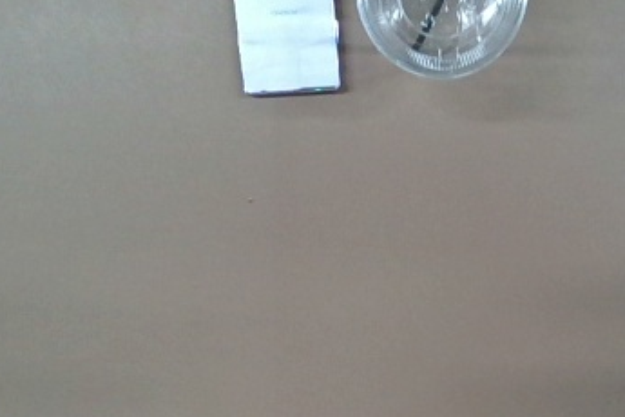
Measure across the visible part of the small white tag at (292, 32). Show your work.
Physical size ≈ 7.6 cm
Edge pixels: (238, 36), (338, 29)
Size in pixels = √((338 − 238)² + (36 − 29)²) = 100 px
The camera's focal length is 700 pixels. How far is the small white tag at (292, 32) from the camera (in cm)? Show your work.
Depth = focal length × physical size / size in pixels = 700 × 7.6 / 100 = 53.2 cm
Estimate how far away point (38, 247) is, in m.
0.590
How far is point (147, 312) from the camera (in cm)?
60.5
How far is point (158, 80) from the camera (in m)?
0.553
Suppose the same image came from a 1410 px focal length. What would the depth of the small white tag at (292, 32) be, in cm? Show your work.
Depth = focal length × physical size / size in pixels = 1410 × 7.6 / 100 = 107.2 cm
